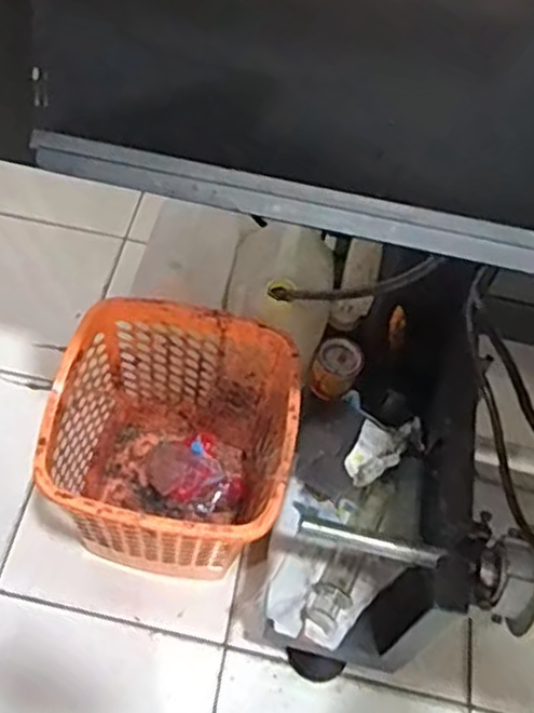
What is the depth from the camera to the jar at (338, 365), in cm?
94.6
